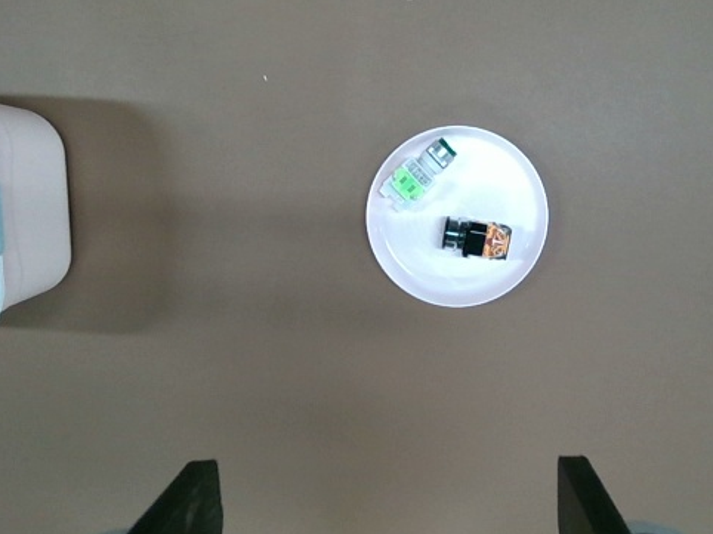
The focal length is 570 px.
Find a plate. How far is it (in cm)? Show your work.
Position in the image: (490, 184)
Endpoints: (393, 152), (520, 280)
Size in pixels = √((520 - 393)² + (280 - 152)²) = 180 px
Real size ≈ 18.4 cm
Depth = focal length × real size / size in pixels = 570 × 18.4 / 180 = 58.3 cm
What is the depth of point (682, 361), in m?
0.607
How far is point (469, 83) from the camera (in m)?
0.574
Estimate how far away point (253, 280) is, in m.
0.624
